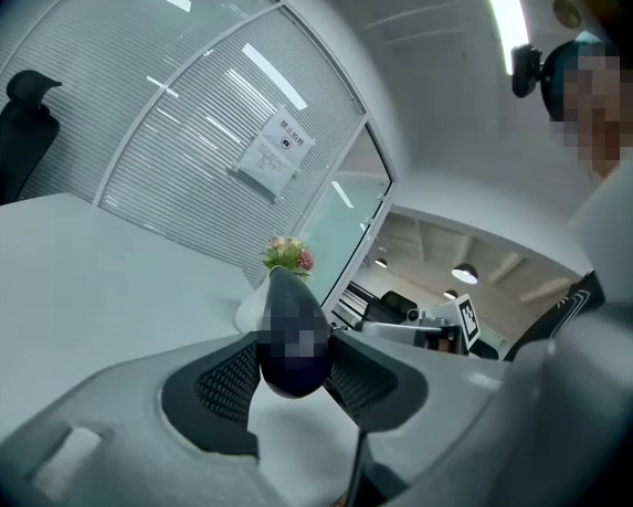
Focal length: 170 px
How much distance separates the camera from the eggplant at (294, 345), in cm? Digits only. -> 9.5
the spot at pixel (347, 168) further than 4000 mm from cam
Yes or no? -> No
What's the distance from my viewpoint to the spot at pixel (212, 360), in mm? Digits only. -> 62
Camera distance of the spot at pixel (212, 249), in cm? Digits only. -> 87.0
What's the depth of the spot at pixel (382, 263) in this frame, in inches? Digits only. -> 229.9
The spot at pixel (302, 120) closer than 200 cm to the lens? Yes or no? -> Yes
